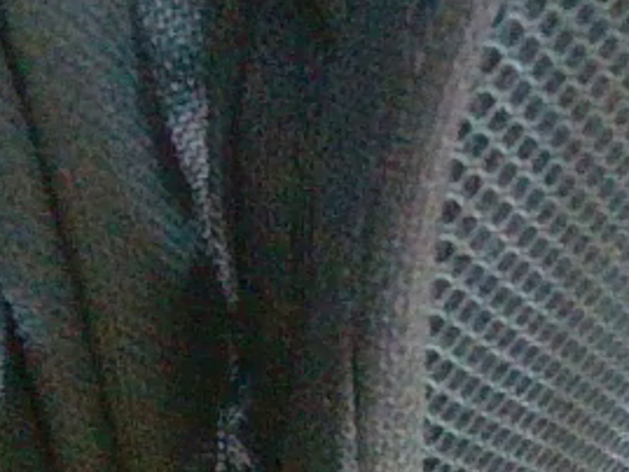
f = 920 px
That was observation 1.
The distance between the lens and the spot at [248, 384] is 86mm.
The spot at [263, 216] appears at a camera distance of 79mm.
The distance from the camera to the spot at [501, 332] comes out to 78mm.
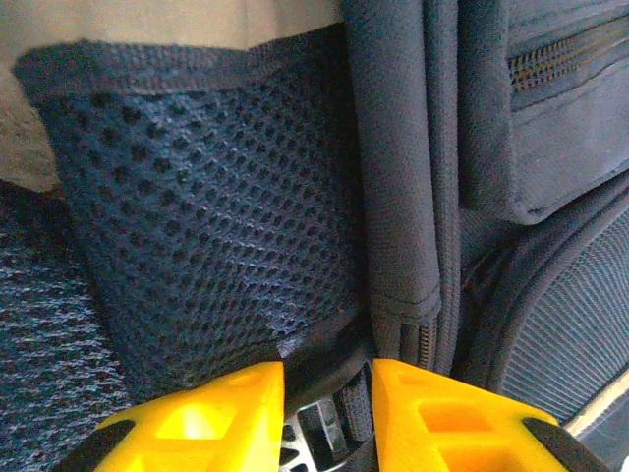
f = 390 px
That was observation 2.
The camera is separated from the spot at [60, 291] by 76mm.
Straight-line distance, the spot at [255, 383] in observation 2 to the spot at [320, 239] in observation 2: 33mm.
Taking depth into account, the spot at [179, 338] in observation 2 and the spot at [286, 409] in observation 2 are 33mm apart.
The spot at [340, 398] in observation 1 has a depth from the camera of 73mm.
